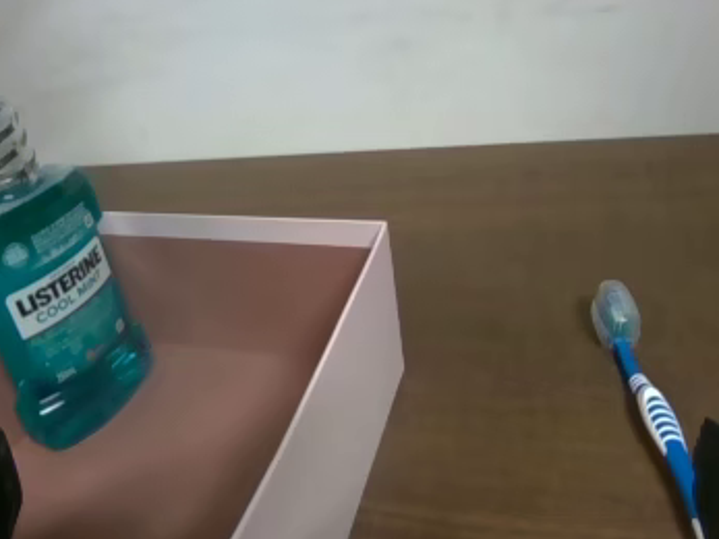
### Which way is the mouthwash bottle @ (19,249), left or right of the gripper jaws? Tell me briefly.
Looks like left.

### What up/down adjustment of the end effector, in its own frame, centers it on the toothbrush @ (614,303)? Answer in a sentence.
For the arm to point straight at the toothbrush @ (614,303), its up/down shift in the gripper frame is 0.12 m down.

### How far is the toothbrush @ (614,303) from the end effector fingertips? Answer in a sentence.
It measures 0.30 m.

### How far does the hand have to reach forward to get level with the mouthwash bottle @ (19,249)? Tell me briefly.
0.19 m or so.

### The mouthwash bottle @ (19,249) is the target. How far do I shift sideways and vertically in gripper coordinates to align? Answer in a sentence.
Move 0.14 m to the left and 0.07 m down.

